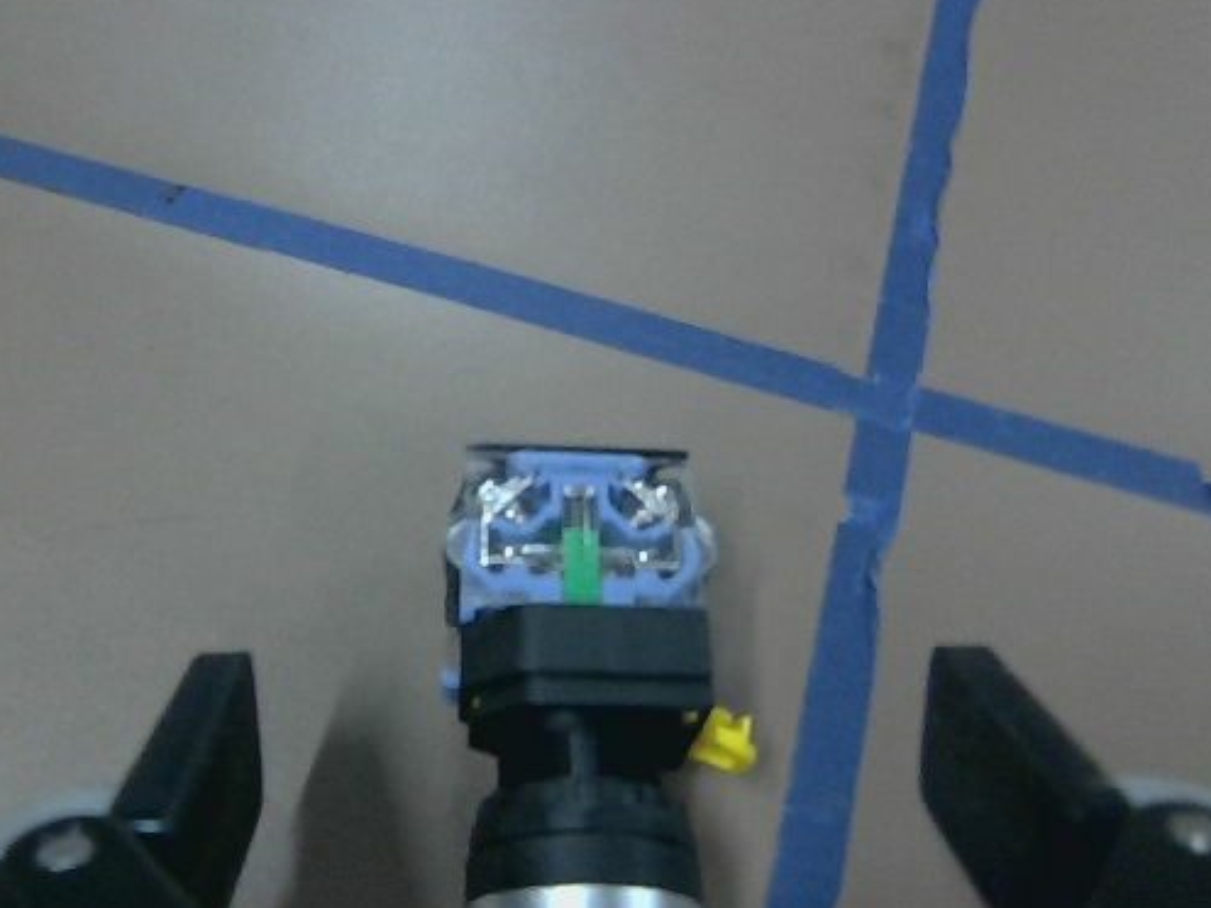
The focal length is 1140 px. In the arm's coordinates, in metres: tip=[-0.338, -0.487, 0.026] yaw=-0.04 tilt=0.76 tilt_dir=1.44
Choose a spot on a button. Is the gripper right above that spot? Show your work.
Button: at (579, 645)
Going straight down, the gripper lands at: (587, 685)
Offset right in the picture ≈ -0.002 m
Offset up in the picture ≈ 0.001 m
Picture right, in the arm's axes = (cos(yaw), sin(yaw)) = (cos(-0.04), sin(-0.04)) = (0.999, -0.040)
Picture up, in the arm's axes = (-sin(yaw), cos(yaw)) = (0.040, 0.999)
Move = offset right × picture right + offset up × picture up = -0.002 × (0.999, -0.040) + 0.001 × (0.040, 0.999) = (-0.002, 0.001) m
Target = tip + move = (-0.338, -0.487) + (-0.002, 0.001) = (-0.340, -0.486) m
Length of the move = √((-0.002)² + 0.001²) = 0.002 m
Lined up (within 0.02 m)? 0.002 < 0.02, so yes
